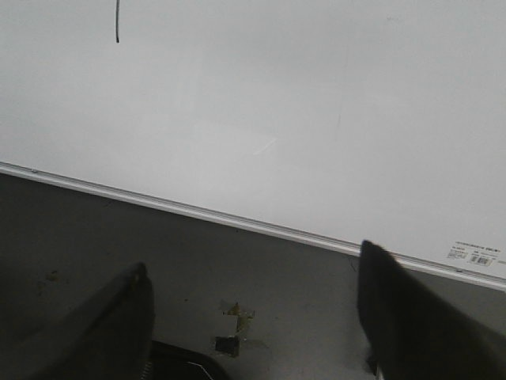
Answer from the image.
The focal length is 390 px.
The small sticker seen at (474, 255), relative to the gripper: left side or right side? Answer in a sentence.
In the photo, the small sticker seen at (474, 255) is found to the right of the gripper.
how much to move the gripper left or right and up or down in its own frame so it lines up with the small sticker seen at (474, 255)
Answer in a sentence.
To line the gripper up with the small sticker seen at (474, 255) in its own frame, it should move 23.9 cm right and 15.5 cm down.
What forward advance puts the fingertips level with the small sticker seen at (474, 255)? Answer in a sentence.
Depth-wise, along the approach, the small sticker seen at (474, 255) lies in front of the fingers by 27.7 cm.
